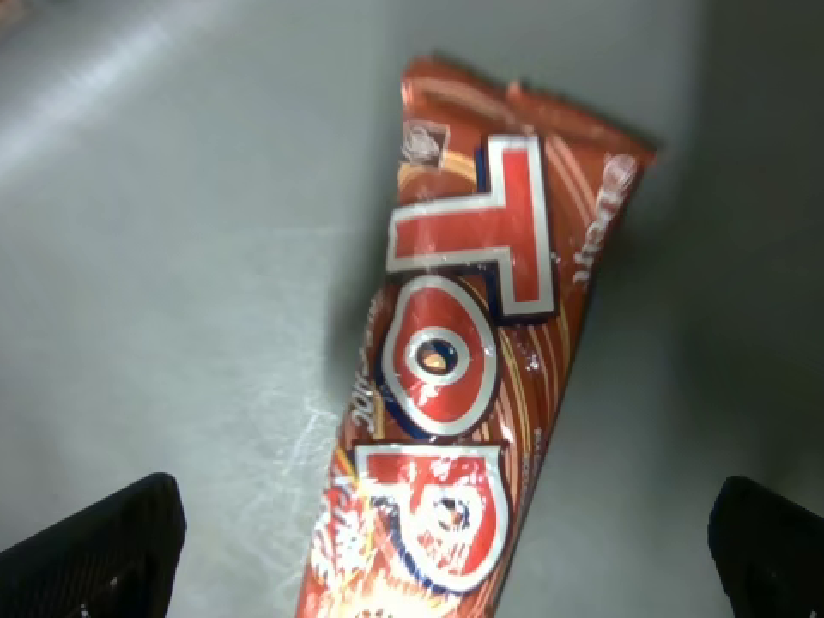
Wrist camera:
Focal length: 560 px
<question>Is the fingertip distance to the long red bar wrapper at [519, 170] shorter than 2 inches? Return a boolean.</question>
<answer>False</answer>
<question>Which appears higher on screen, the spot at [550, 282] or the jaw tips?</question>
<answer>The spot at [550, 282]</answer>
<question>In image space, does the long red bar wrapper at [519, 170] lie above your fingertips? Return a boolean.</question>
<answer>True</answer>
